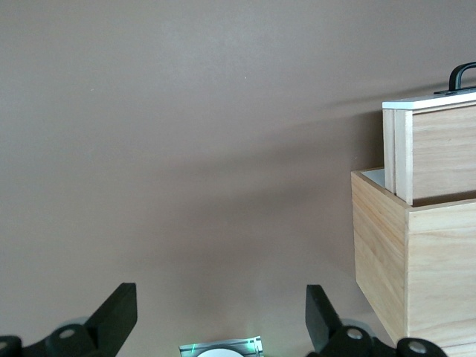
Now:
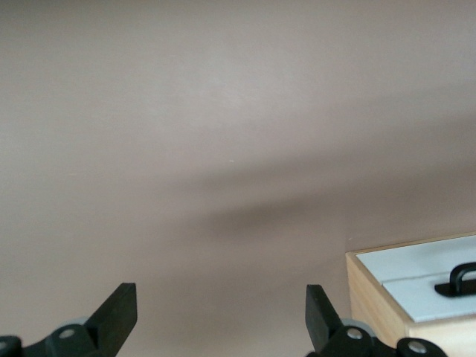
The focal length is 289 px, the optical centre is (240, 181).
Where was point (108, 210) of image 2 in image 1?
[127, 126]
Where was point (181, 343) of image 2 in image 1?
[195, 257]
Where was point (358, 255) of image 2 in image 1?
[362, 172]
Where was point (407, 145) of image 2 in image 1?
[416, 64]
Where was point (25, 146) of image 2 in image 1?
[45, 60]
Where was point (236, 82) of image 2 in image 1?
out of view
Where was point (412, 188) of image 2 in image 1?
hidden
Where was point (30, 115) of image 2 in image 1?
[48, 28]
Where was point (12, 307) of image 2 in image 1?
[40, 220]
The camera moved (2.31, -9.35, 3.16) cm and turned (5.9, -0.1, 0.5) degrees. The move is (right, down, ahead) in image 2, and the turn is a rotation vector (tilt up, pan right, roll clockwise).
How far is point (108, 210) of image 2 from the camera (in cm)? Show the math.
Same point in image 1: (127, 126)
Lens distortion: small
With the camera's turn undone = (127, 126) rotated by (-5.9, 0.1, -0.5) degrees = (129, 157)
Disparity in y = 157 − 210 = -53 px
Pixels from centre = 157 − 181 = -24 px
Depth = (focal length × move down − pixels from centre × move ahead) / disparity = (289 × (-9.35) − (-24) × 3.16) / (-53) = (-2702.15 − (-75.84)) / (-53) = -2626.31 / (-53) = 49.6 cm
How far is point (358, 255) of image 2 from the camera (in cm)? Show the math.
Same point in image 1: (362, 172)
Lens distortion: small
With the camera's turn undone = (362, 172) rotated by (-5.9, 0.1, -0.5) degrees = (363, 201)
Disparity in y = 201 − 255 = -54 px
Pixels from centre = 201 − 181 = 20 px
Depth = (focal length × move down − pixels from centre × move ahead) / disparity = (289 × (-9.35) − 20 × 3.16) / (-54) = (-2702.15 − 63.2) / (-54) = -2765.35 / (-54) = 51.2 cm
